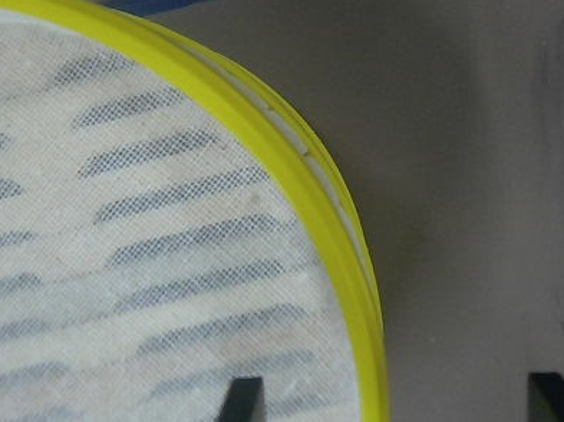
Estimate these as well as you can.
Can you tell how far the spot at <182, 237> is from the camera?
19.5 cm
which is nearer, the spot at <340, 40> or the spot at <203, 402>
the spot at <203, 402>
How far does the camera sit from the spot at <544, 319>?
27.1 cm
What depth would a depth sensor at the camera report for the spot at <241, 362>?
19.9 cm
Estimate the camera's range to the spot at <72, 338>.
20.4 cm
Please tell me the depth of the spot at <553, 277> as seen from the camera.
26.8 cm
